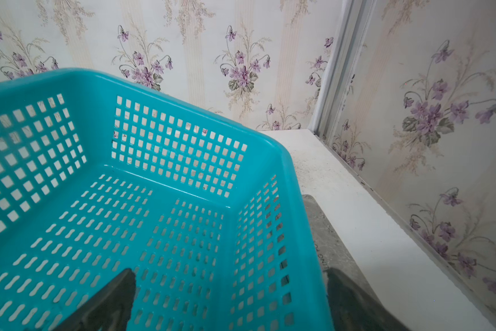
How far are you from the blue perforated basket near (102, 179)? Measure from the fingertips. Use centimetres. Reply in plain English. -> Right now, the blue perforated basket is 23.2 cm from the gripper tips.
